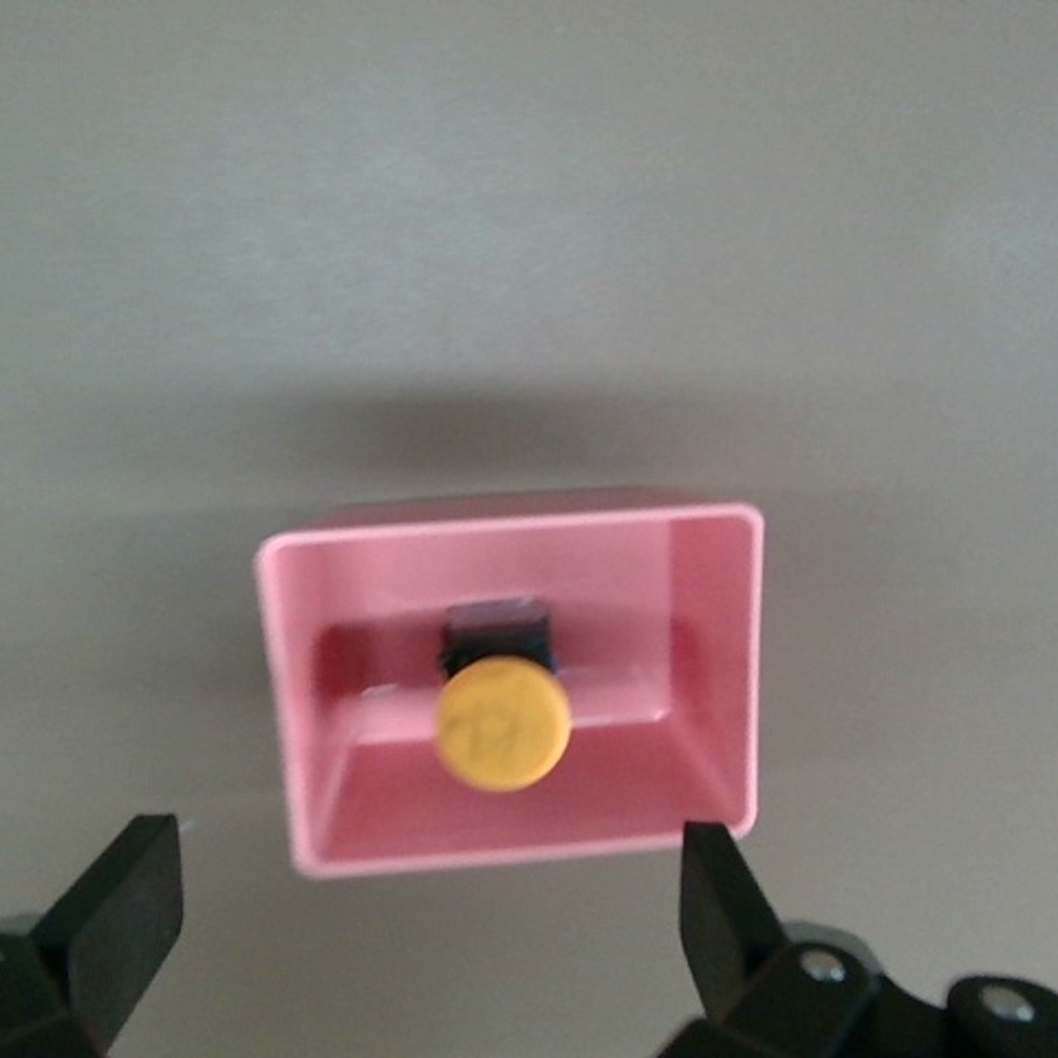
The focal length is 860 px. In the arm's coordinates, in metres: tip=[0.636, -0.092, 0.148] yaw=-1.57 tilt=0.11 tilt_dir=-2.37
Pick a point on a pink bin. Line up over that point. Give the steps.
Pink bin: at (644, 574)
Spot straight below the gripper: (430, 614)
Offset right in the picture ≈ 0.080 m
Offset up in the picture ≈ 0.013 m
Picture right, in the arm's axes = (cos(yaw), sin(yaw)) = (cos(-1.57), sin(-1.57)) = (0.001, -1.000)
Picture up, in the arm's axes = (-sin(yaw), cos(yaw)) = (1.000, 0.001)
Move = offset right · picture right + offset up · picture up = 0.080 · (0.001, -1.000) + 0.013 · (1.000, 0.001) = (0.013, -0.080) m
Goal = tip + move = (0.636, -0.092) + (0.013, -0.080) = (0.649, -0.172) m
Length of the move = √(0.013² + (-0.080)²) = 0.081 m
Lined up already (within 0.02 m)? 0.081 ≥ 0.02, so no
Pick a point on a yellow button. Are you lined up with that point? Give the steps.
Yellow button: at (501, 715)
Spot straight below the gripper: (430, 614)
Offset right in the picture ≈ 0.019 m
Offset up in the picture ≈ -0.007 m
Picture right, in the arm's axes = (cos(yaw), sin(yaw)) = (cos(-1.57), sin(-1.57)) = (0.001, -1.000)
Picture up, in the arm's axes = (-sin(yaw), cos(yaw)) = (1.000, 0.001)
Move = offset right · picture right + offset up · picture up = 0.019 · (0.001, -1.000) + (-0.007) · (1.000, 0.001) = (-0.007, -0.019) m
Goal = tip + move = (0.636, -0.092) + (-0.007, -0.019) = (0.629, -0.111) m
Length of the move = √((-0.007)² + (-0.019)²) = 0.02025 m
Lined up (within 0.02 m)? 0.02025 ≥ 0.02, so no
